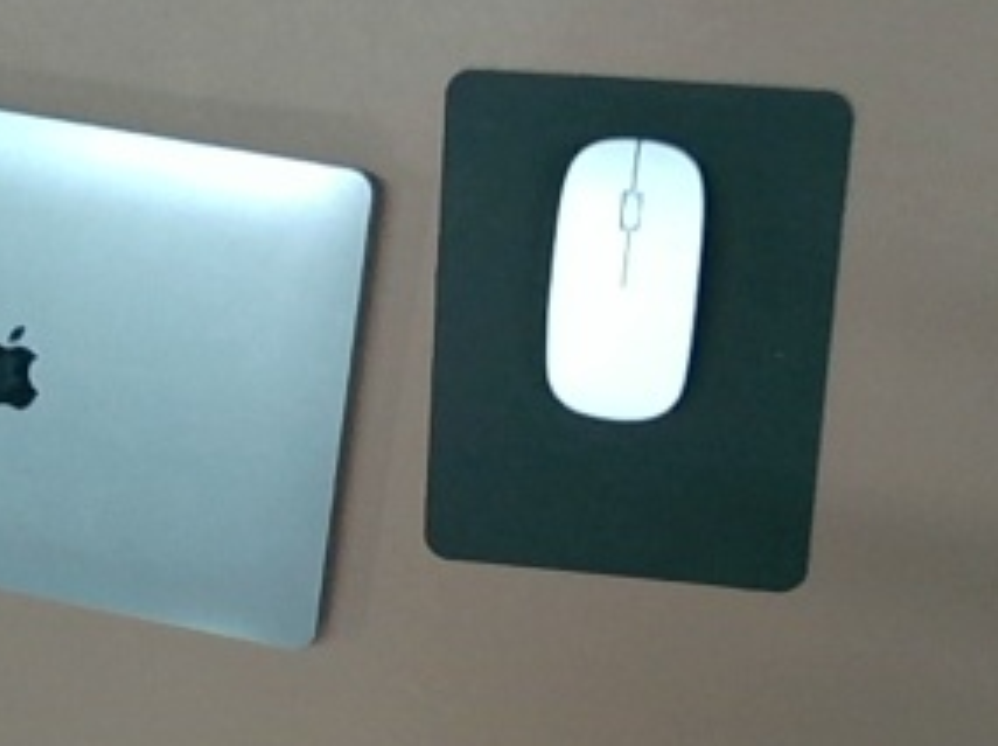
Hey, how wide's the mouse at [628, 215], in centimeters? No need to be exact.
6 centimeters
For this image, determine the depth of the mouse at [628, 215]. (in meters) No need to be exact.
0.53 meters
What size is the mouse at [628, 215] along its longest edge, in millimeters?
113 millimeters
